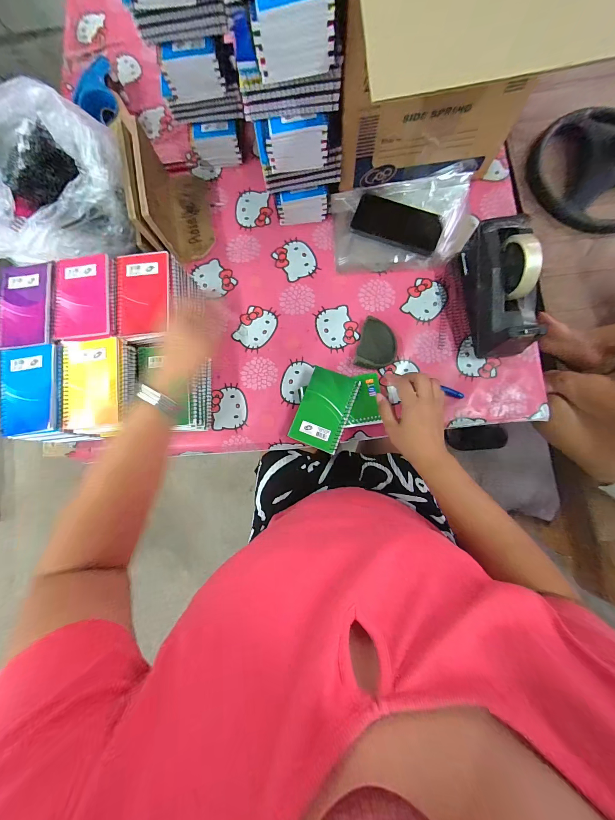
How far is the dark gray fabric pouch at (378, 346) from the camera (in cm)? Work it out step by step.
Opposite edges: (373, 317), (373, 369)
Physical size ≈ 9.4 cm
Size in the image = 369 - 317 = 52 px
Focal length ≈ 300 px
Depth = focal length * physical size / size in the image = 300 * 9.4 / 52 = 54.2 cm
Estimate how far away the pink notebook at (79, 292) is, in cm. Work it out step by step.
Opposite edges: (84, 256), (84, 340)
Physical size ≈ 13.0 cm
Size in the image = 340 - 256 = 84 px
Depth = focal length * physical size / size in the image = 300 * 13.0 / 84 = 46.4 cm
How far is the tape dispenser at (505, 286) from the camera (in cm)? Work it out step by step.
Opposite edges: (492, 218), (513, 355)
Physical size ≈ 22.7 cm
Size in the image = sqrt((513 - 492)^2 + (355 - 218)^2) = 139 px
Depth = focal length * physical size / size in the image = 300 * 22.7 / 139 = 49.0 cm
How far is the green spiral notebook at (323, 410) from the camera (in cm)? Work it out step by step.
Opposite edges: (337, 372), (310, 446)
Physical size ≈ 13.5 cm
Size in the image = sqrt((337 - 310)^2 + (446 - 372)^2) = 79 px
Depth = focal length * physical size / size in the image = 300 * 13.5 / 79 = 51.3 cm
